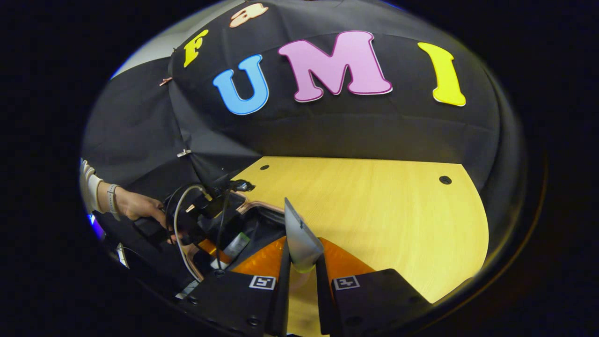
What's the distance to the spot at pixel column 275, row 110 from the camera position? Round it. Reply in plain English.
Roughly 59 centimeters from the viewpoint.
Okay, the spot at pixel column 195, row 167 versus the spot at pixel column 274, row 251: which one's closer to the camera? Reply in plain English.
The spot at pixel column 274, row 251 sits closer.
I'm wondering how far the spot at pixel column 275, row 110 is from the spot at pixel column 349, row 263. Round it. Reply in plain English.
About 65 centimeters.
